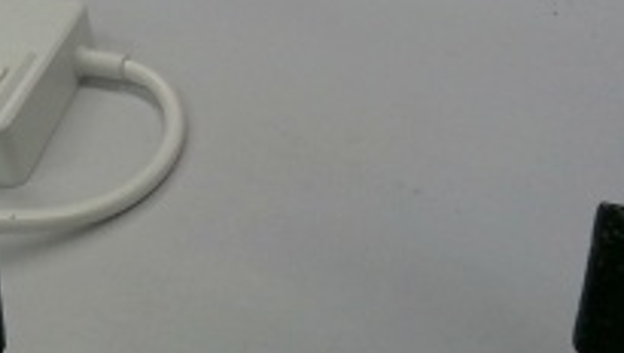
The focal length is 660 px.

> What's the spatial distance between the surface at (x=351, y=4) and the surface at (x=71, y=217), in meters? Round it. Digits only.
0.18
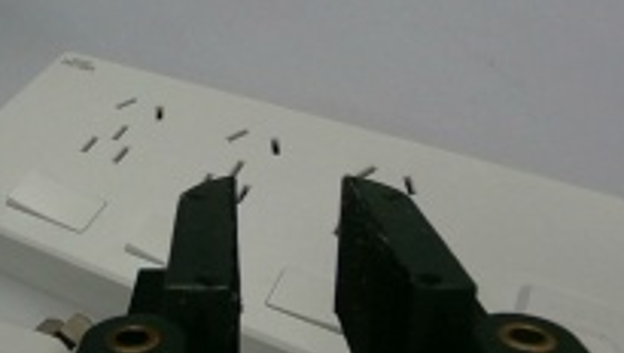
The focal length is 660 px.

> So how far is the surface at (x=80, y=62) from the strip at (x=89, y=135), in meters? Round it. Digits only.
0.04
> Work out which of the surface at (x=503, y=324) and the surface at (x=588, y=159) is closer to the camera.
surface at (x=503, y=324)
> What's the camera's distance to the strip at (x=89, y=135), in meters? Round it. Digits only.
0.22
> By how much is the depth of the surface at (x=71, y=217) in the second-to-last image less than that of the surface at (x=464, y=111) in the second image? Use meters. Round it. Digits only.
0.07
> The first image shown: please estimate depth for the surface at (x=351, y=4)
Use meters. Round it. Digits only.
0.31
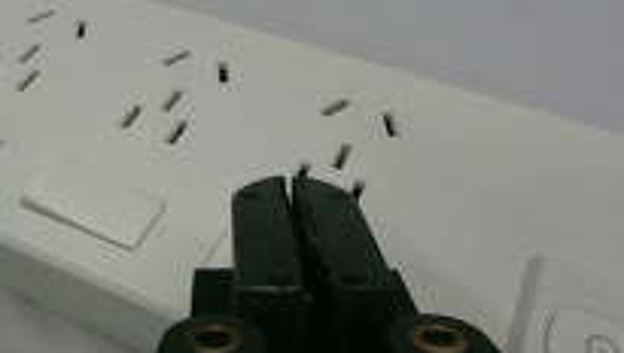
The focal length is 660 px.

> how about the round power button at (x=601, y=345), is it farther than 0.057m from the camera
yes
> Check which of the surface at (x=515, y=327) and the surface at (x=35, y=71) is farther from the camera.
surface at (x=35, y=71)
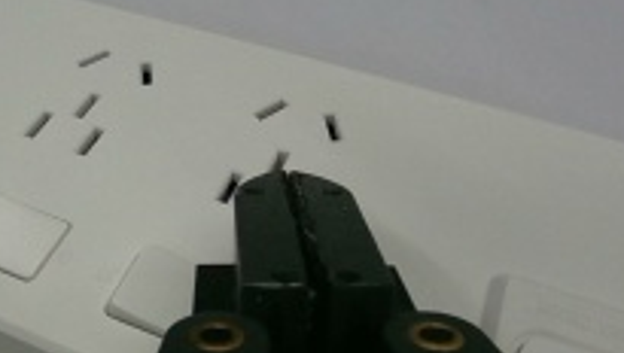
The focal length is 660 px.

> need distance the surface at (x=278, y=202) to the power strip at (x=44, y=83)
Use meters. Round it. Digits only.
0.08
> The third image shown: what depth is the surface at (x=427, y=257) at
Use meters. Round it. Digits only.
0.14
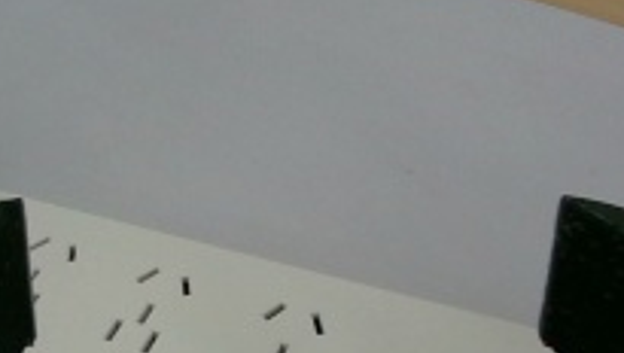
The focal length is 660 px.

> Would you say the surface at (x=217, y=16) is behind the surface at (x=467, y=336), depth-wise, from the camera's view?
yes
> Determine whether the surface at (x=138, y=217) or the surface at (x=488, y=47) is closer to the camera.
surface at (x=138, y=217)
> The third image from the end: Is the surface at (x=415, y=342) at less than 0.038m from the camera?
no
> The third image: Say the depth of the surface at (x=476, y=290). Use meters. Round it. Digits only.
0.13
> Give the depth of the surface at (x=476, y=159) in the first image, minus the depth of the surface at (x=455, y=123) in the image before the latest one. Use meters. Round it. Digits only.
0.09
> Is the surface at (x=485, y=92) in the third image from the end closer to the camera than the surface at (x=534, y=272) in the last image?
yes
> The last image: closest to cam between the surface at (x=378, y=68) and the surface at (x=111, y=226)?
surface at (x=111, y=226)
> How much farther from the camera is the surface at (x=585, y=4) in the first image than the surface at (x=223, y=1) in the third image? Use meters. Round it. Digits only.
0.09
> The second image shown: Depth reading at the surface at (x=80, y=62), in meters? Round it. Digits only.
0.25
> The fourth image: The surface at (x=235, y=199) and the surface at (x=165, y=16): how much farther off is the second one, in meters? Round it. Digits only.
0.09
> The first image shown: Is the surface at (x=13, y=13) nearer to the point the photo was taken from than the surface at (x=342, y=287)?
no
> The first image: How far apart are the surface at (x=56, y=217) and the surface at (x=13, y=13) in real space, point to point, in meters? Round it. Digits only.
0.10
